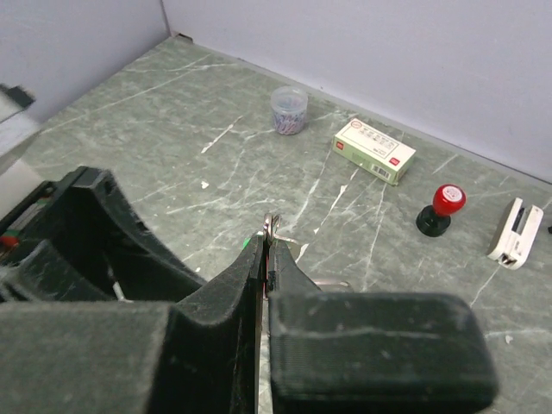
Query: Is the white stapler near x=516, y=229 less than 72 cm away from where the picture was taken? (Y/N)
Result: Y
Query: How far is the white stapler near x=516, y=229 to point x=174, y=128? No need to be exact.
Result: 53 cm
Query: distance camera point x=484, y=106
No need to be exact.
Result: 51 cm
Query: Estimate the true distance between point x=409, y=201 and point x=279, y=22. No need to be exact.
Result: 38 cm
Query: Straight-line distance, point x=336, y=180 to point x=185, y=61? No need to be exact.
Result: 41 cm
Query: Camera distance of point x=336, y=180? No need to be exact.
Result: 52 cm
